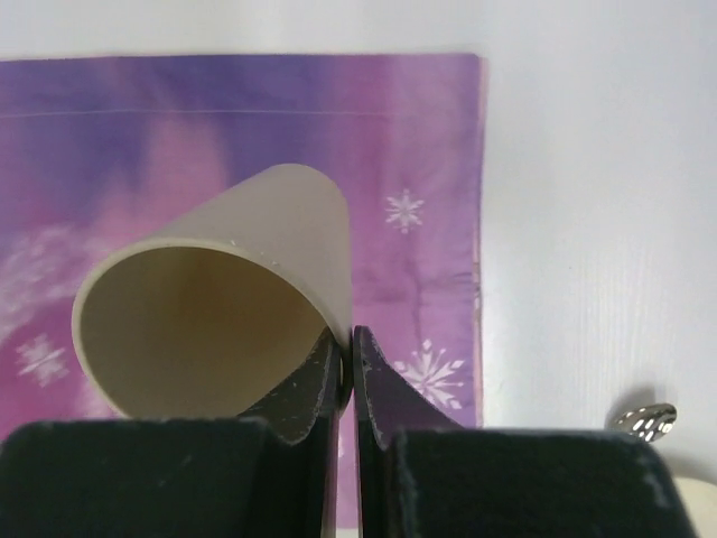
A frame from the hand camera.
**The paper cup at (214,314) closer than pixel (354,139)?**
Yes.

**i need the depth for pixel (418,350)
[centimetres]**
I'd estimate 37 centimetres.

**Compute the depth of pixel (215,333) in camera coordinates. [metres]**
Estimated at 0.19 metres.

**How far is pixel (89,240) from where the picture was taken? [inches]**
About 14 inches.

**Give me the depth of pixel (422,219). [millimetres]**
Around 357 millimetres.

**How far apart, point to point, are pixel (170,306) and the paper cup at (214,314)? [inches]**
The distance is about 1 inch.

